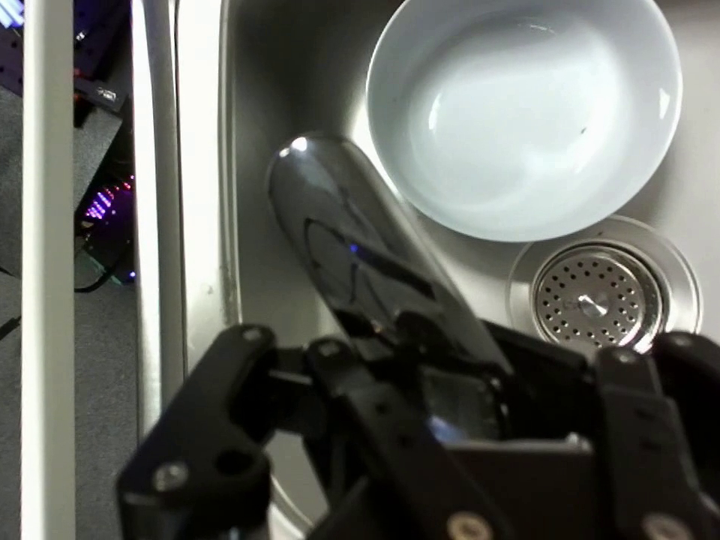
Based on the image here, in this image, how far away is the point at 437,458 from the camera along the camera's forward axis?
0.083 metres

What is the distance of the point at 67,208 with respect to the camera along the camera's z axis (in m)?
0.233

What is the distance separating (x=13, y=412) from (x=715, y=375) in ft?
5.208

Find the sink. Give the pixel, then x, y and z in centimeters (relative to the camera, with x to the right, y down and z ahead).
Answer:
[277,82], at (-5.3, -12.0, 34.8)

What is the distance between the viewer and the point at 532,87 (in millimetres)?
393

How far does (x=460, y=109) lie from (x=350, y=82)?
0.267ft

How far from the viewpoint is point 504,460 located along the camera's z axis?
0.094 m

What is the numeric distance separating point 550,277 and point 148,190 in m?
0.271

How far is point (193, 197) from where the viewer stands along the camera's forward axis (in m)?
0.275

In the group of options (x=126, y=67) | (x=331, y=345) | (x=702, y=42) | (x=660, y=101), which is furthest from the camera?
(x=126, y=67)

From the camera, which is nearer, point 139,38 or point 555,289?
point 139,38

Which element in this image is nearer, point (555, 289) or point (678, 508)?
point (678, 508)

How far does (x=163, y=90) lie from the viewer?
28.4cm

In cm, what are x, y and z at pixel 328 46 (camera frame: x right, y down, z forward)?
(-2.2, -15.8, 38.7)

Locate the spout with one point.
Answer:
(367, 241)

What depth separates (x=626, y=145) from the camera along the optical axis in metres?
0.360

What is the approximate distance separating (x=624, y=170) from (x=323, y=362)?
0.296 metres

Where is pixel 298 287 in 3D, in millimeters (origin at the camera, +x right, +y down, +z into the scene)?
(-39, 11, 345)

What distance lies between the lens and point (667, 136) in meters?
0.319
